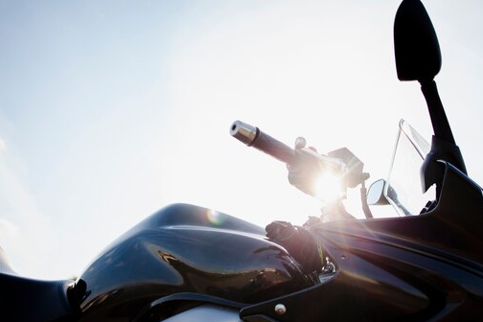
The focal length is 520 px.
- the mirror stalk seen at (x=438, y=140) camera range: 94.3 cm.
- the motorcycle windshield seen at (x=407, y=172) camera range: 110.9 cm.
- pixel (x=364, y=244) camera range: 86.7 cm.
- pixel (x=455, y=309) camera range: 79.7 cm.
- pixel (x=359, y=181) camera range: 115.1 cm.
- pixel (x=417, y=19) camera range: 86.0 cm.
